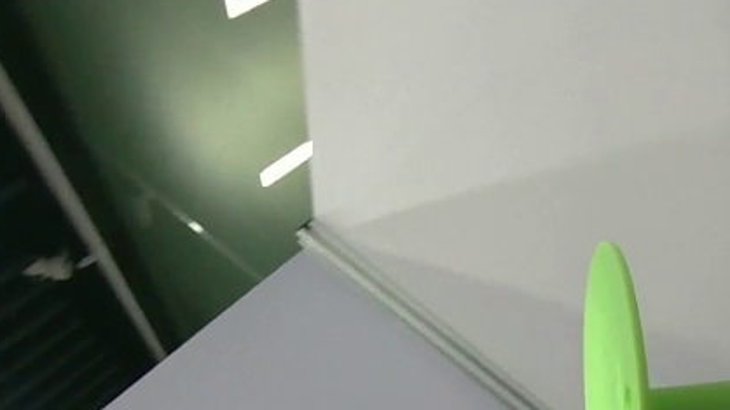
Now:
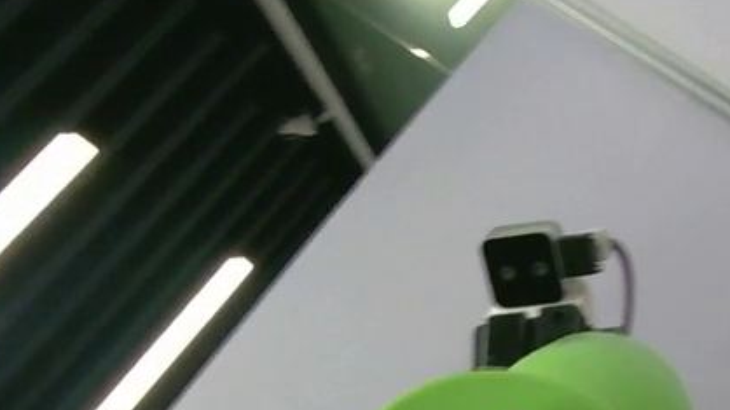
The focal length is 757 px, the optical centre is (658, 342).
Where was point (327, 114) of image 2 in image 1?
[89, 259]
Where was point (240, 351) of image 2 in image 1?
out of view
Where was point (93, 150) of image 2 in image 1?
out of view
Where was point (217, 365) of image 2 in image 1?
out of view
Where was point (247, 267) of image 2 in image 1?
out of view
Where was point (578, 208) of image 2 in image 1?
out of view
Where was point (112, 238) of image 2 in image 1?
out of view
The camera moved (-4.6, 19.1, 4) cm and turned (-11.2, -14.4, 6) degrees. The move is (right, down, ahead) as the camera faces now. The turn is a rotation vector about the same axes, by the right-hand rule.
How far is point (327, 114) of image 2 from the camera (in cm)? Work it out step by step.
In image 1: (89, 259)
Lens distortion: small
Corrected for the turn = (89, 259) rotated by (11.2, 14.4, -6) degrees = (320, 172)
Shift in y = 172 - 114 = 58 px
Pixels from centre = 172 - 342 = -170 px
Depth = (focal length · move down - pixels from centre · move ahead) / shift = (757 · 19.1 - (-170) · 4) / 58 = (14458.7 - (-680)) / 58 = 15138.7 / 58 = 261.0 cm
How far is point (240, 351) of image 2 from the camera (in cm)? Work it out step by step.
In image 1: out of view, so can't triangulate
Depth ≈ 94.0 cm
